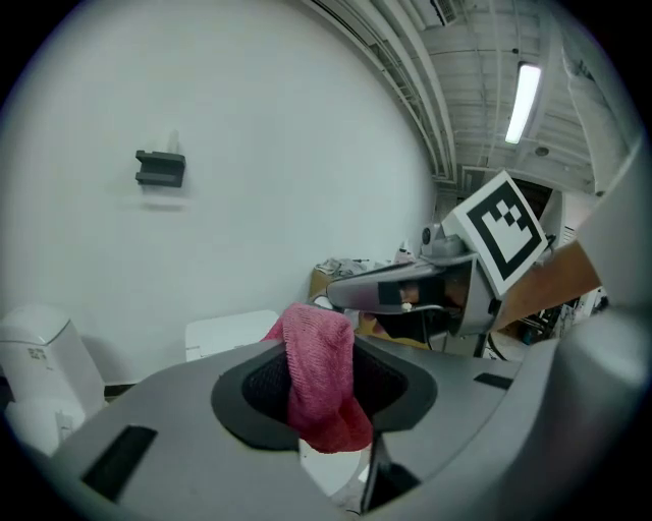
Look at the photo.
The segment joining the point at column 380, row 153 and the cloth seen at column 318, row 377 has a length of 1.570 meters.
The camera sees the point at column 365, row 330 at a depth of 0.696 meters.
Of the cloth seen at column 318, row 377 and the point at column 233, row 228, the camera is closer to the cloth seen at column 318, row 377.
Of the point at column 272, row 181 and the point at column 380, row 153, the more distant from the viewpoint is the point at column 380, row 153.
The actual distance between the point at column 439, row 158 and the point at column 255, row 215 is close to 3.066 meters.
